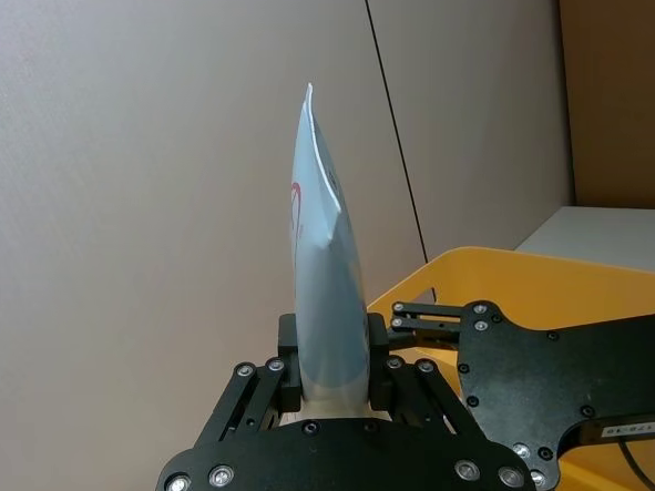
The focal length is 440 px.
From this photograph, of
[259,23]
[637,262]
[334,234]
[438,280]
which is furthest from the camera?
[637,262]

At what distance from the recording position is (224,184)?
0.411 m

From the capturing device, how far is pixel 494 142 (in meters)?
0.695

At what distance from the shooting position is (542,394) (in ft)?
0.584

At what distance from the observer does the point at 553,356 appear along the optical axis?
0.190 meters

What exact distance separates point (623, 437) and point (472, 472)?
0.108 metres

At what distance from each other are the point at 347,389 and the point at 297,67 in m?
0.382

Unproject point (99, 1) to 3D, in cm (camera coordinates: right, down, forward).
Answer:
(-17.4, -18.6, 32.6)

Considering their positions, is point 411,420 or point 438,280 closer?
point 411,420

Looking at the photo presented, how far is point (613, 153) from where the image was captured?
0.789 meters

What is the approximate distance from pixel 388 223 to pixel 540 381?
0.392 m

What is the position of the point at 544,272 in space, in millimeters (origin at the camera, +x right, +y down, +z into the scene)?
(251, 31, 508)

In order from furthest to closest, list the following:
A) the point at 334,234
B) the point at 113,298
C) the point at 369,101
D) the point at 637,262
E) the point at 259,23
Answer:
the point at 637,262 → the point at 369,101 → the point at 259,23 → the point at 113,298 → the point at 334,234

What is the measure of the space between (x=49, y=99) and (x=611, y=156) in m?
0.865

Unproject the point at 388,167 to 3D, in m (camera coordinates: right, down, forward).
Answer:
(0.077, -0.098, 0.553)

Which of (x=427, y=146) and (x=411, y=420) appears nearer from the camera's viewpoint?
(x=411, y=420)

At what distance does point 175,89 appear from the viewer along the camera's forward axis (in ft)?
1.220

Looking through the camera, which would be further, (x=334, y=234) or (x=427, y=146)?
(x=427, y=146)

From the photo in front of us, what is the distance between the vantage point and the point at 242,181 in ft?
1.388

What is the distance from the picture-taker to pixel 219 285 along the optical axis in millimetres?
421

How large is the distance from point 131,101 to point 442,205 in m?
0.435

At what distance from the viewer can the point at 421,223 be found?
0.607m

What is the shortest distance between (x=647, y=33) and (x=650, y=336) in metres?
0.712
